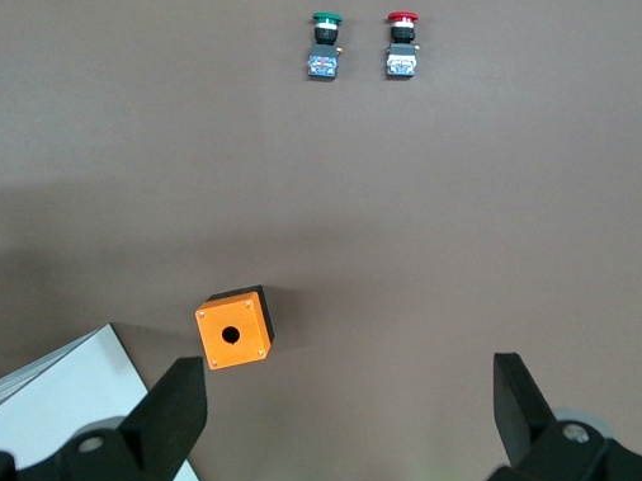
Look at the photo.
1. How much jaw opening does the orange box at [234, 321] require, in millimetres? Reply in plain English.
It's about 84 mm across.
